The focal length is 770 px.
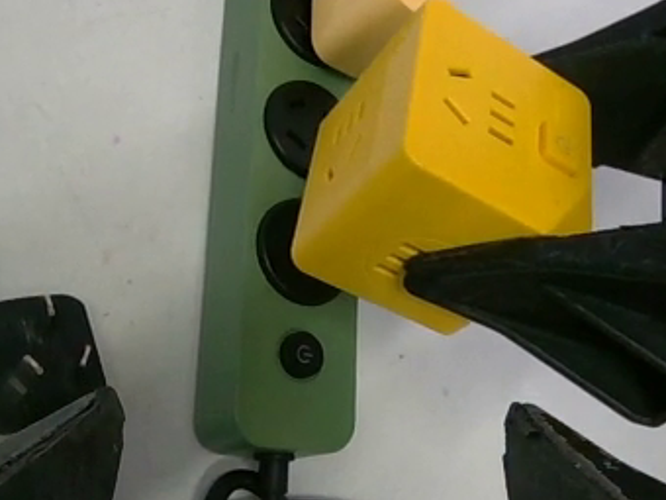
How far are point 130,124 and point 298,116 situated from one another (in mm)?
58

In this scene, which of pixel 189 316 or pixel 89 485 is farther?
pixel 189 316

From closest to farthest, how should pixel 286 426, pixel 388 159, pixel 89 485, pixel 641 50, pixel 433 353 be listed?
pixel 89 485
pixel 388 159
pixel 641 50
pixel 286 426
pixel 433 353

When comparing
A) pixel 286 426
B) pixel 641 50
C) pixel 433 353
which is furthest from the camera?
pixel 433 353

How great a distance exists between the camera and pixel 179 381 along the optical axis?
254 millimetres

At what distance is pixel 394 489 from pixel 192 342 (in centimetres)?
10.0

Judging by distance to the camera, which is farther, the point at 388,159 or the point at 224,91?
the point at 224,91

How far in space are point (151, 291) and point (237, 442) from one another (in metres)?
0.060

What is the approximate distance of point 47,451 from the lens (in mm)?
111

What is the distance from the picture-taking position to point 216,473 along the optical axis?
253 millimetres

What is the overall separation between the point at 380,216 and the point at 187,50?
13.3 cm

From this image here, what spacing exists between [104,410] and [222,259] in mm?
124

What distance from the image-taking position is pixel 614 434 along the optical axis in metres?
0.378

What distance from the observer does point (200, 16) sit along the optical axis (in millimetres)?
297

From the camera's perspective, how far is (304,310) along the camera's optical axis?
0.253 m

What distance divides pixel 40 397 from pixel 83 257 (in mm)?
55

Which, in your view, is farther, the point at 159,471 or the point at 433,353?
the point at 433,353

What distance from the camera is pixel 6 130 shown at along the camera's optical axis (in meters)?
0.244

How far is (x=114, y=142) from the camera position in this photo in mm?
264

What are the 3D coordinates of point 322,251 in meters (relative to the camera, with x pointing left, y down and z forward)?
(0.003, 0.001, 0.211)

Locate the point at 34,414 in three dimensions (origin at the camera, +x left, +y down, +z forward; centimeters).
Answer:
(8.1, 4.5, 20.6)

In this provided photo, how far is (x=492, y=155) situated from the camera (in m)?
0.191

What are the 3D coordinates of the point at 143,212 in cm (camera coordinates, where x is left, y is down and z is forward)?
(6.4, -1.2, 26.3)
